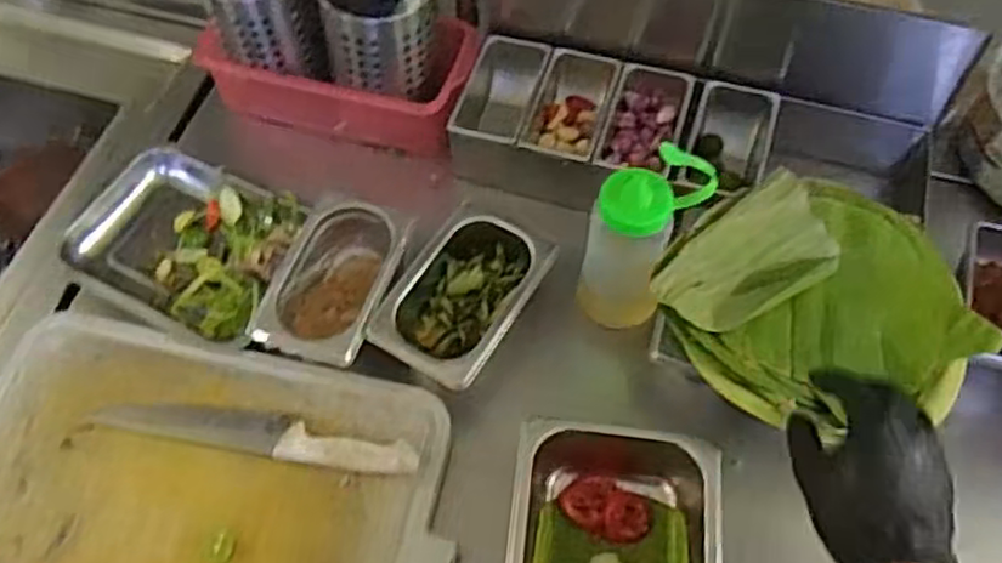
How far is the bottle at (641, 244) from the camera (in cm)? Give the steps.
Opposite edges: (678, 146), (589, 318)
Real size: about 16.9 cm
Size in the image = sqrt((678 - 589)^2 + (318 - 146)^2) = 194 px
Focal length: about 840 px
Depth = focal length * real size / size in the image = 840 * 16.9 / 194 = 73.2 cm
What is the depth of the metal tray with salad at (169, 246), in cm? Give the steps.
Opposite edges: (83, 210), (265, 294)
Real size: about 21.2 cm
Size in the image = sqrt((265 - 83)^2 + (294 - 210)^2) = 200 px
Depth = focal length * real size / size in the image = 840 * 21.2 / 200 = 89.0 cm
